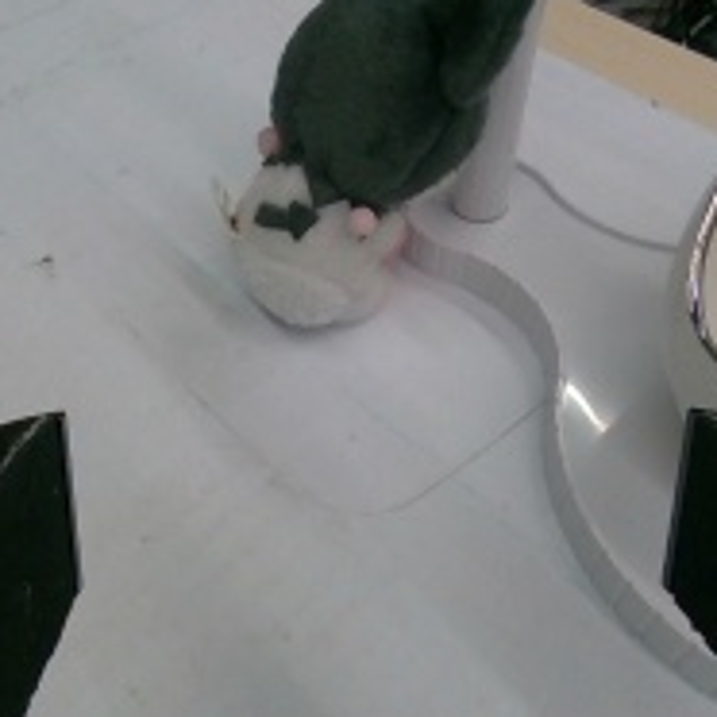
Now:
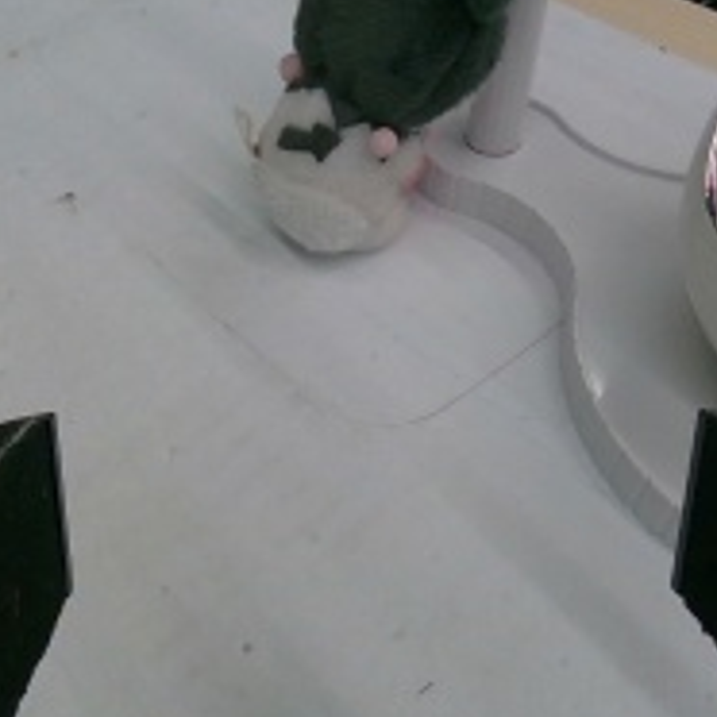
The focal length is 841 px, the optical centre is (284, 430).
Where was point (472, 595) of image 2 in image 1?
[446, 702]
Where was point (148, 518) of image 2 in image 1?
[116, 613]
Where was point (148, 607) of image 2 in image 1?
[113, 711]
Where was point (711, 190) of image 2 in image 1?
[693, 285]
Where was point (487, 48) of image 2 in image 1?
[466, 130]
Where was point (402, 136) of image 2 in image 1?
[382, 214]
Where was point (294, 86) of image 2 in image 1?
[272, 161]
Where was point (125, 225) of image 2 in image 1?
[103, 292]
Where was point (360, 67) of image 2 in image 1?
[337, 148]
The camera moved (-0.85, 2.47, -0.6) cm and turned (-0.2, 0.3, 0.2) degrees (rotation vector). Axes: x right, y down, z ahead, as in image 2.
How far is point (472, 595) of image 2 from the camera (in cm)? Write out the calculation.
In image 1: (446, 702)
Lens distortion: small
Without the rotation = (446, 702) rotated by (0.2, -0.3, -0.2) degrees = (442, 698)
Shift in y = 698 - 595 = 103 px
Pixels from centre = 698 - 430 = 268 px
Depth = (focal length * move down - pixels from centre * move ahead) / shift = (841 * 2.47 - 268 * (-0.6)) / 103 = (2077.27 - (-160.8)) / 103 = 2238.07 / 103 = 21.7 cm
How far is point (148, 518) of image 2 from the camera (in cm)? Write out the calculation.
In image 1: (116, 613)
Lens distortion: small
Without the rotation = (116, 613) rotated by (0.2, -0.3, -0.2) degrees = (112, 611)
Shift in y = 611 - 518 = 93 px
Pixels from centre = 611 - 430 = 181 px
Depth = (focal length * move down - pixels from centre * move ahead) / shift = (841 * 2.47 - 181 * (-0.6)) / 93 = (2077.27 - (-108.6)) / 93 = 2185.87 / 93 = 23.5 cm
